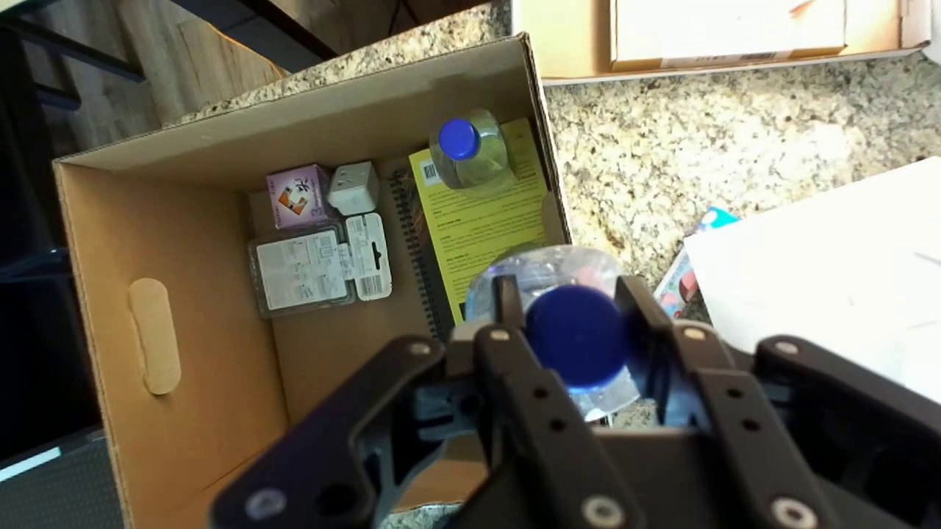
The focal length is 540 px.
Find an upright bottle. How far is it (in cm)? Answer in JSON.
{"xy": [485, 165], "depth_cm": 44.3}
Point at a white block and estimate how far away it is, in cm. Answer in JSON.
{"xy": [355, 190], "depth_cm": 59.3}
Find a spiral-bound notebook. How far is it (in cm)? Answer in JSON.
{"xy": [478, 231], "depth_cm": 59.1}
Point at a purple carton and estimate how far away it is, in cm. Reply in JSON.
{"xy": [297, 197], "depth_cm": 59.5}
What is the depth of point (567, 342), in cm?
15.3
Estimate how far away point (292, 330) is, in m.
0.670
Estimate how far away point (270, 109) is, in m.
0.411
